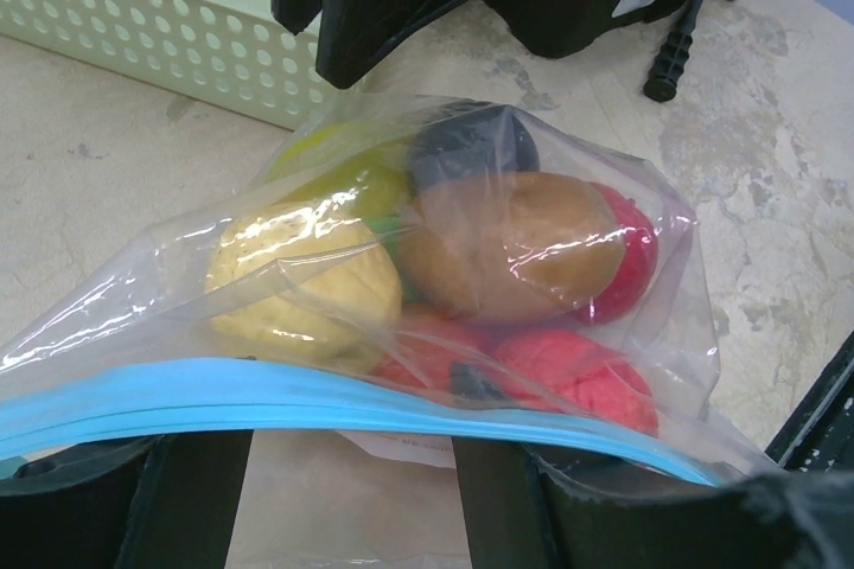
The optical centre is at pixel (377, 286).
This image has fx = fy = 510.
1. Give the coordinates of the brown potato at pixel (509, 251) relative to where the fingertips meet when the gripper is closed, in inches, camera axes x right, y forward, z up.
(2.1, 1.3, 1.4)
